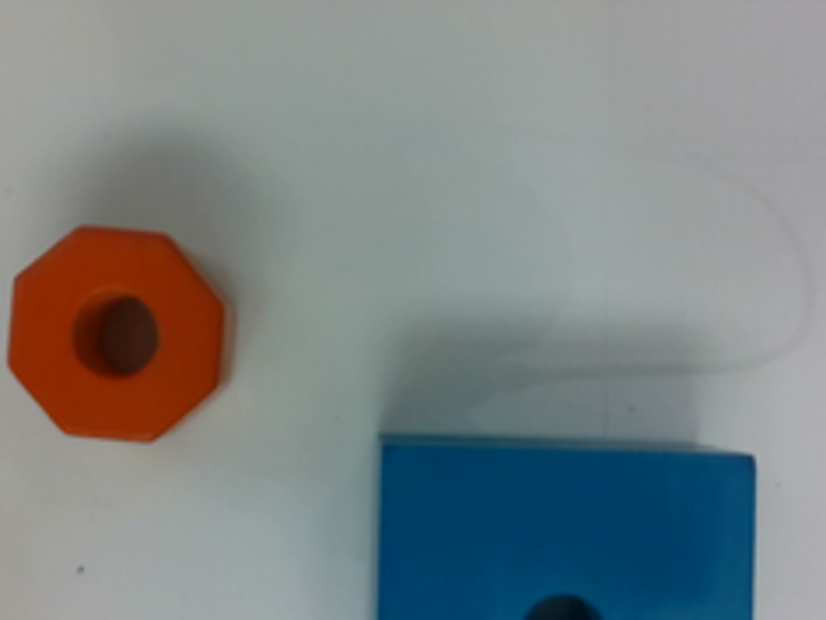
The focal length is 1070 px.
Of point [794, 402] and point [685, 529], point [685, 529] is higher.
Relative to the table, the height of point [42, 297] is 2.9cm.
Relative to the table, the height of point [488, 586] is 2.9cm.
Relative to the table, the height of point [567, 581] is 2.9cm.
